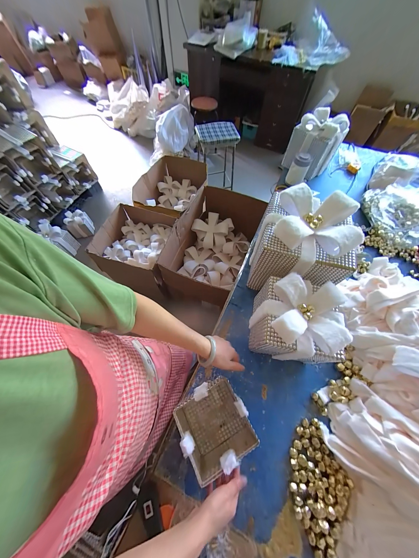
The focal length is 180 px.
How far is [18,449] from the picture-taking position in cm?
16.3

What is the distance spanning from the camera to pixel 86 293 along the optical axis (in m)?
0.263

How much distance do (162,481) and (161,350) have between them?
1.177ft

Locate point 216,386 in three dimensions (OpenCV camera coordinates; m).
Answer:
(0.024, 0.356, 0.618)

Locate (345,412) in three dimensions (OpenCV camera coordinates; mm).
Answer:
(426, 413, 581)

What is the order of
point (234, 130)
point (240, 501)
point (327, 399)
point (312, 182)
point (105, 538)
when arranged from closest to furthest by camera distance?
point (105, 538) → point (240, 501) → point (327, 399) → point (312, 182) → point (234, 130)

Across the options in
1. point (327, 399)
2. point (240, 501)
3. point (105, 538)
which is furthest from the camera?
point (327, 399)

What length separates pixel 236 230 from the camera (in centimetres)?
166.8

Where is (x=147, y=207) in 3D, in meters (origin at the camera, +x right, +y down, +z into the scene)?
(-0.467, -0.546, 1.379)

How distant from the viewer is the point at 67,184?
2.142 metres

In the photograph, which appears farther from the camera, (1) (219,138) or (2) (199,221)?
(1) (219,138)

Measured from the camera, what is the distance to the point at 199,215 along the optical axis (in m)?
1.534

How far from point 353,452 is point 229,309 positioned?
1.750ft

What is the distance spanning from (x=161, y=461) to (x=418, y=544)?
0.618 m

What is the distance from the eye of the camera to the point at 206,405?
59.4 cm

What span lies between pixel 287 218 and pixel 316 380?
56.2 cm

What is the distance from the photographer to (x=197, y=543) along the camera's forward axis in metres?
0.318

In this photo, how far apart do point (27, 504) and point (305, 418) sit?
2.207 feet

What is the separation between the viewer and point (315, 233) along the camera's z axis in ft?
1.884

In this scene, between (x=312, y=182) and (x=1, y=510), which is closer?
(x=1, y=510)

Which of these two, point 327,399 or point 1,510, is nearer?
point 1,510

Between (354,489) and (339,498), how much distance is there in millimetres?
48

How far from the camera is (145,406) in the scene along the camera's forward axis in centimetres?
38.2
